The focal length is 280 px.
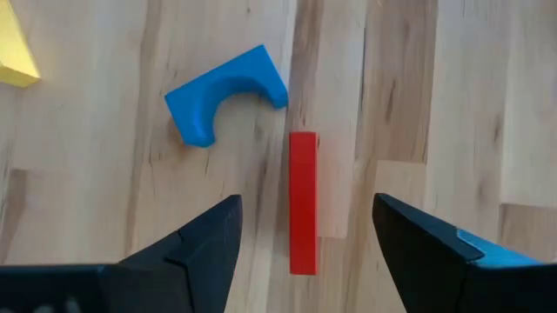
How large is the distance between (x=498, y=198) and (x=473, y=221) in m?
0.020

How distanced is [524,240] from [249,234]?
0.162 metres

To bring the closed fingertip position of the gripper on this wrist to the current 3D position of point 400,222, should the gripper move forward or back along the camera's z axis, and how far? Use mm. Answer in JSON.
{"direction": "back", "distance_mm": 24}

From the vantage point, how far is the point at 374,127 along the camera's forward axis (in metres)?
0.172

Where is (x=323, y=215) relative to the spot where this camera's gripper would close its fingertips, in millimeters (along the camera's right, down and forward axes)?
(13, 17, 61)

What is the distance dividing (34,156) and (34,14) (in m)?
0.096

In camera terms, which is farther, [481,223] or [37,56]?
[37,56]

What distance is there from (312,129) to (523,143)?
126 mm

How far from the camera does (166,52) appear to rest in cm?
18.2

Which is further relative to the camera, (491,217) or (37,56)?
(37,56)

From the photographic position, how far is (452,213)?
0.166 meters

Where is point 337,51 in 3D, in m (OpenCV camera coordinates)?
(0.033, -0.066, 0.176)

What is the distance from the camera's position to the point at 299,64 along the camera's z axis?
0.579 feet

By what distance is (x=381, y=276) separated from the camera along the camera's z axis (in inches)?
6.56

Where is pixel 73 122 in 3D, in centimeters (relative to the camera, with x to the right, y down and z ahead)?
(-13.7, -2.3, 18.2)

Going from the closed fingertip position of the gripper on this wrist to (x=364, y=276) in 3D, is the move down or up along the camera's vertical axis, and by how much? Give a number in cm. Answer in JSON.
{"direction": "down", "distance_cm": 5.3}

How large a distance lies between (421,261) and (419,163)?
0.106 meters

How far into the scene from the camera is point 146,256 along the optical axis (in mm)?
61

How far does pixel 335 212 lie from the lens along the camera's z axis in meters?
0.170

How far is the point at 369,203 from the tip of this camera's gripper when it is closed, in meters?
0.073

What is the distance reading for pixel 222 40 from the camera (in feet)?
0.592

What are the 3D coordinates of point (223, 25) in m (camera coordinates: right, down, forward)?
(-0.039, -0.085, 0.181)

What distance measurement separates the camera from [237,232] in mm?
96

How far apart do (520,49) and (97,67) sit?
266mm
